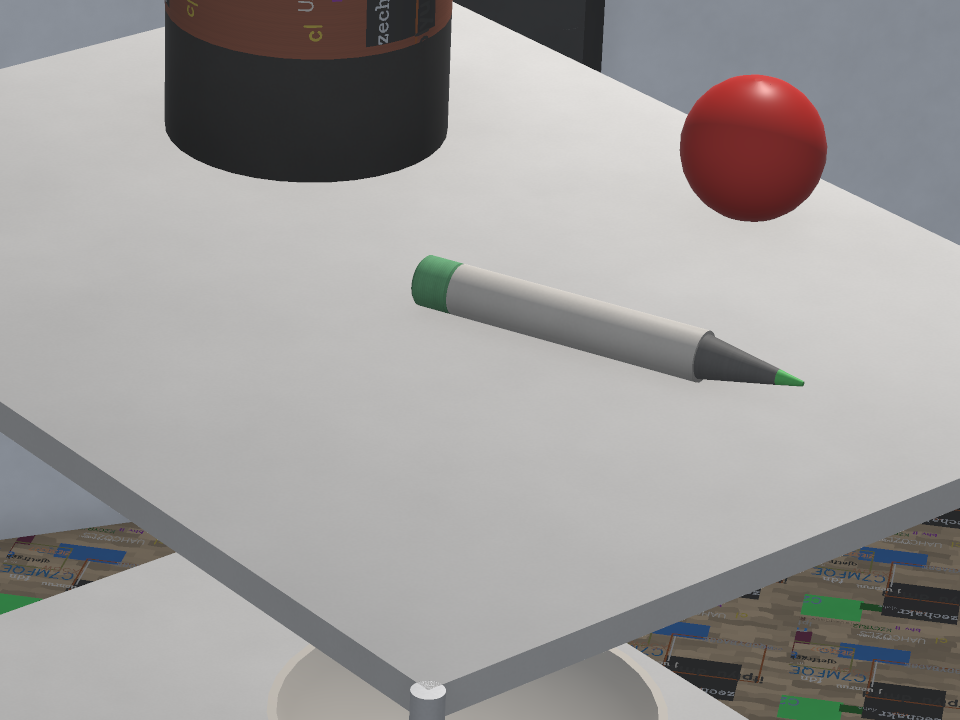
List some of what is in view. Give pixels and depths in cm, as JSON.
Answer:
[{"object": "ball", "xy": [753, 148], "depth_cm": 113.3}]

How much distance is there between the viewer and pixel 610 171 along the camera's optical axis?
3.902 ft

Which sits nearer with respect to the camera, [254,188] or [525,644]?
[525,644]

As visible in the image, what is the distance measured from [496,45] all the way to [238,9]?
146 millimetres

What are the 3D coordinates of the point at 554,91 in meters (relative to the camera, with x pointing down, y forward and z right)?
(-0.086, 1.244, 0.024)

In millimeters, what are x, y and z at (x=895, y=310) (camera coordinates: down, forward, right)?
(-14, 1109, 118)

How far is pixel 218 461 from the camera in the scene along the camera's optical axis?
3.324 ft

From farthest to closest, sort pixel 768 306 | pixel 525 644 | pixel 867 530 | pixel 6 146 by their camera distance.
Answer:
pixel 6 146 → pixel 768 306 → pixel 867 530 → pixel 525 644

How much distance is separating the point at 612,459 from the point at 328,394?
0.269 feet

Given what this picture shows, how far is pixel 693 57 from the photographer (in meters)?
3.918

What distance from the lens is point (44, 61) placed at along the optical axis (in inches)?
49.24

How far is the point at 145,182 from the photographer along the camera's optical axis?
1.169 meters

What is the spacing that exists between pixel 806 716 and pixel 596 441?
265.1 cm

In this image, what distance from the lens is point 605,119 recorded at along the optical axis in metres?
1.225

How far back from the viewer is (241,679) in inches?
51.15

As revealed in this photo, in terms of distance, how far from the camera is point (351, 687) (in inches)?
49.47

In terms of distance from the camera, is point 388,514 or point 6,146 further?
point 6,146

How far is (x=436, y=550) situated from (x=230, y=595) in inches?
15.04
